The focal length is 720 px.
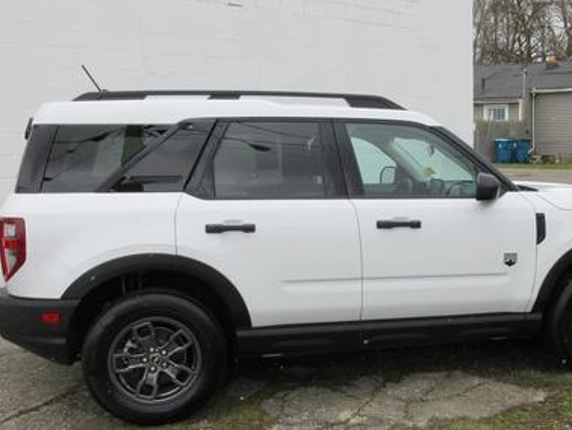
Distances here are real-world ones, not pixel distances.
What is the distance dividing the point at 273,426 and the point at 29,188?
74.6 inches

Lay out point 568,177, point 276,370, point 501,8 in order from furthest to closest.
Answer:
1. point 501,8
2. point 568,177
3. point 276,370

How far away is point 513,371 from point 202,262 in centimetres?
228

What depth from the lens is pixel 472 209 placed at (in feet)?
14.4

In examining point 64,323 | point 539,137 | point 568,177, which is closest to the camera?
point 64,323

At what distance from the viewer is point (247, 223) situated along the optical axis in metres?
4.14

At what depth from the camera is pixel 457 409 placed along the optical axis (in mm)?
4200

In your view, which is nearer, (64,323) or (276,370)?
(64,323)

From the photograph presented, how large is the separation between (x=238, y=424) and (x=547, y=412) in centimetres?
182

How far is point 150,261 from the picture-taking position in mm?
4065

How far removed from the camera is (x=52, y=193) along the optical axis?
13.5 feet

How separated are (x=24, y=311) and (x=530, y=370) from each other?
10.6 ft

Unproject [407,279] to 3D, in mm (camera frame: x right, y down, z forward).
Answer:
(739, 390, 4317)

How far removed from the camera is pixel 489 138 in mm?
30447

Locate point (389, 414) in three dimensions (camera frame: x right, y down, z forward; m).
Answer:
(0.61, 1.18, 4.20)

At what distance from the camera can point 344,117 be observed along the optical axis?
4.52m

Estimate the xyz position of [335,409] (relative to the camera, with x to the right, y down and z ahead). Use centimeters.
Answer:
(30, 118, 432)

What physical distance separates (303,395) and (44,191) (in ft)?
6.44

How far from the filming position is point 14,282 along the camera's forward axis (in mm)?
4120

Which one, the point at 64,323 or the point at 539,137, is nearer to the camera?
the point at 64,323

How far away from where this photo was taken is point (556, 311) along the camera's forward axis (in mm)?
4496

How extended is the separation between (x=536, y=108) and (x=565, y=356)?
29386mm

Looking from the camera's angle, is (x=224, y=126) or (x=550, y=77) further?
(x=550, y=77)
